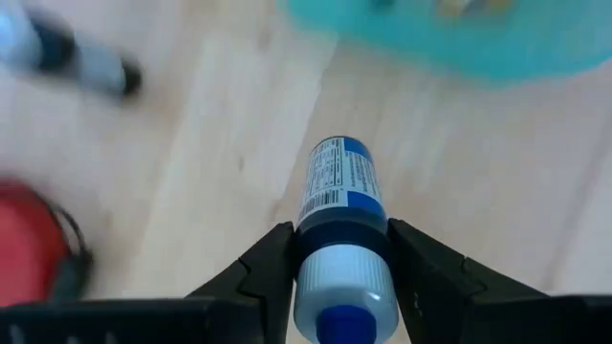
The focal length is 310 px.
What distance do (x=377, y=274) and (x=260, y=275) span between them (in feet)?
0.097

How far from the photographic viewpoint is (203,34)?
0.222 meters

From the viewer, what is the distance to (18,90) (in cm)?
23.8

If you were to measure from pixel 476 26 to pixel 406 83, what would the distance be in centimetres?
5.8

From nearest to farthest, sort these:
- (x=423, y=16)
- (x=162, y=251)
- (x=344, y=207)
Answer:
(x=344, y=207) < (x=423, y=16) < (x=162, y=251)

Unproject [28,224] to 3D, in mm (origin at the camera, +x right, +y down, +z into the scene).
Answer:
(-197, 34, 215)

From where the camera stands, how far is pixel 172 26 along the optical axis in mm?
225

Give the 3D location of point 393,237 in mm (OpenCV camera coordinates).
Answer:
(25, 19, 93)

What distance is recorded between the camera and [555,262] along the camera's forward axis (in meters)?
0.203

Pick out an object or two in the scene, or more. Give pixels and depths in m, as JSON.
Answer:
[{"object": "blue-labelled bottle", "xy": [337, 219], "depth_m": 0.090}]

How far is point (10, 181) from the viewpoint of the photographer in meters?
0.242

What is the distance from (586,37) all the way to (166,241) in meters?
0.317

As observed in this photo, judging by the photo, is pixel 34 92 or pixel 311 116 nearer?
pixel 311 116

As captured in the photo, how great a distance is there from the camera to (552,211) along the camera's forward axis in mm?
202

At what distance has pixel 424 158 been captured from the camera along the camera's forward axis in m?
0.209

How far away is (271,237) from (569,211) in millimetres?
214

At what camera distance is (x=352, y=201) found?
98mm

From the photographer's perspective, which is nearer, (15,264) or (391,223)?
(391,223)
